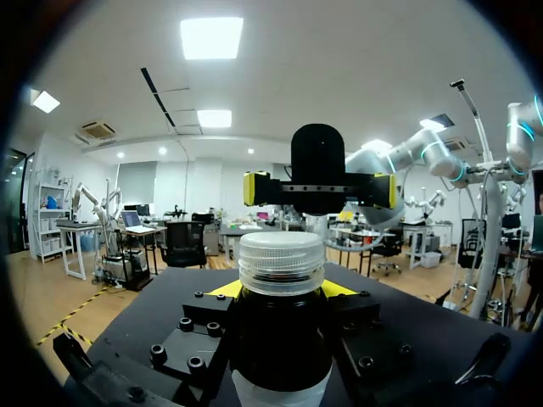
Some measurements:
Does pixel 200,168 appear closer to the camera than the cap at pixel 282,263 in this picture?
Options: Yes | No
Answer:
No
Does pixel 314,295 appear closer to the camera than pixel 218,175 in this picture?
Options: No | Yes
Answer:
Yes
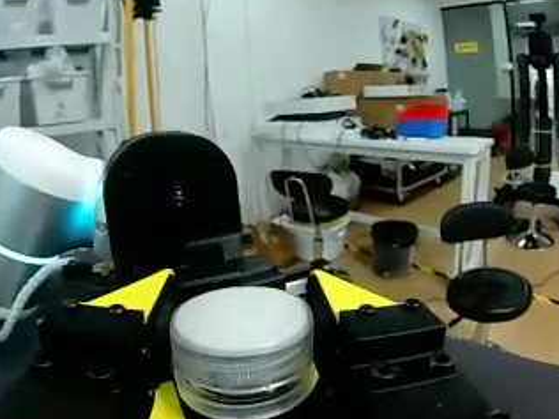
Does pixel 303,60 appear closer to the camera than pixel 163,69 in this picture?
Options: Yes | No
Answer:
No
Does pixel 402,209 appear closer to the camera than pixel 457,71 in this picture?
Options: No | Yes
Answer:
Yes
